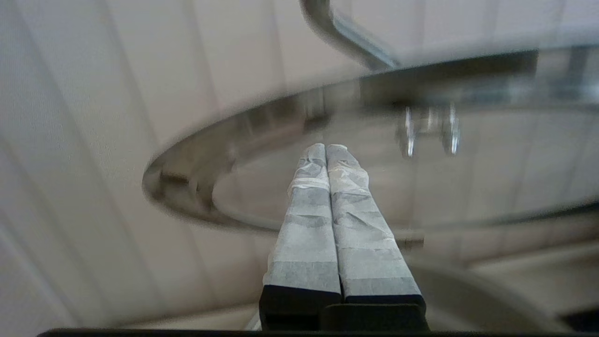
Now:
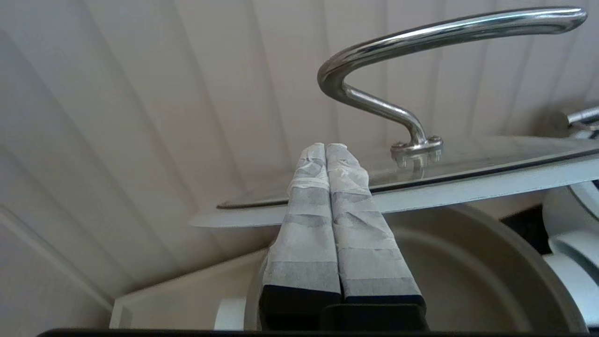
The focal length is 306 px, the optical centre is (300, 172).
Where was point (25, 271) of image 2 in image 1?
[1, 283]
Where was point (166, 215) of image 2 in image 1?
[161, 244]
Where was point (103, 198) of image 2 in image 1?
[99, 214]
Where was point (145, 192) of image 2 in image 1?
[143, 214]
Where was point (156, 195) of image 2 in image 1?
[154, 219]
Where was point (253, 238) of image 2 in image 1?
[253, 286]
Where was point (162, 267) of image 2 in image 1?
[149, 306]
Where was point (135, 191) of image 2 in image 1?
[132, 211]
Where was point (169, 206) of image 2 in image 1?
[166, 234]
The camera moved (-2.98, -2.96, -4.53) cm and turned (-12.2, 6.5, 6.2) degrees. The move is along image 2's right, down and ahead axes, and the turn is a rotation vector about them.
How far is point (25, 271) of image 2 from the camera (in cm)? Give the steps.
Same point in image 1: (1, 283)
Lens distortion: small
Without the rotation = (1, 283) rotated by (12.2, -6.5, -6.2) degrees = (-39, 257)
Disparity in x = -39 − 25 = -64 px
Pixels from centre = -39 − 300 = -339 px
Depth = (focal length × move right − pixels from centre × move ahead) ÷ disparity = (306 × (-2.98) − (-339) × (-4.53)) ÷ (-64) = (-911.88 − 1535.67) ÷ (-64) = -2447.55 ÷ (-64) = 38.2 cm
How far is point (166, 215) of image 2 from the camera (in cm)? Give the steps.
Same point in image 1: (161, 244)
Lens distortion: small
Without the rotation = (161, 244) rotated by (12.2, -6.5, -6.2) degrees = (128, 197)
Disparity in x = 128 − 166 = -38 px
Pixels from centre = 128 − 300 = -172 px
Depth = (focal length × move right − pixels from centre × move ahead) ÷ disparity = (306 × (-2.98) − (-172) × (-4.53)) ÷ (-38) = (-911.88 − 779.16) ÷ (-38) = -1691.04 ÷ (-38) = 44.5 cm
